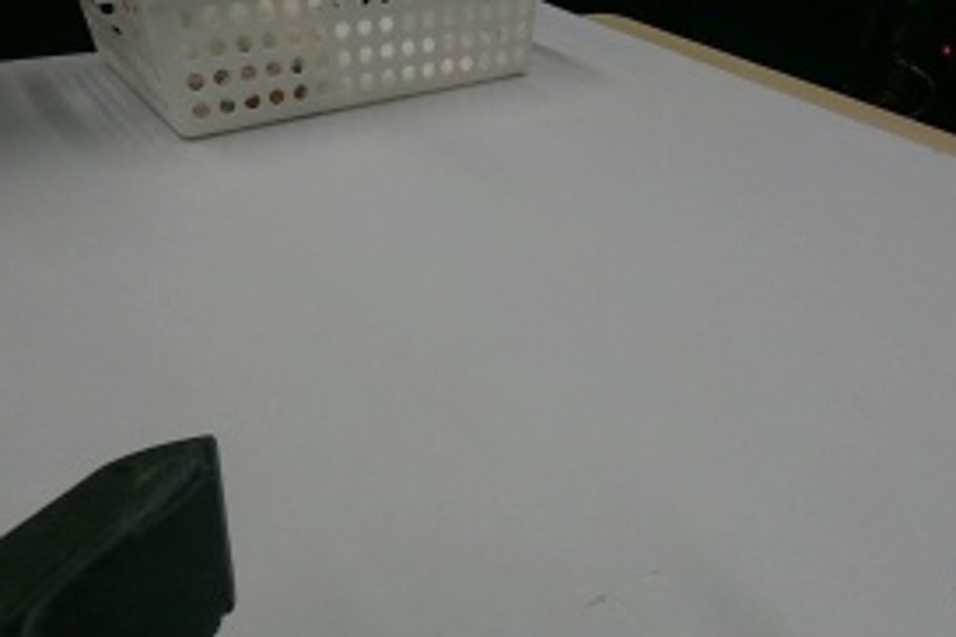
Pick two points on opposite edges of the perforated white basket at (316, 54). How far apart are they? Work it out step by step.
Physical size ≈ 24.7 cm
Opposite edges: (117, 70), (523, 70)
Size in the image = 523 - 117 = 406 px
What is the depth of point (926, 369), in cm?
28.5
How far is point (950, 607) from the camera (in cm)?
20.3
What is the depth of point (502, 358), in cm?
27.6
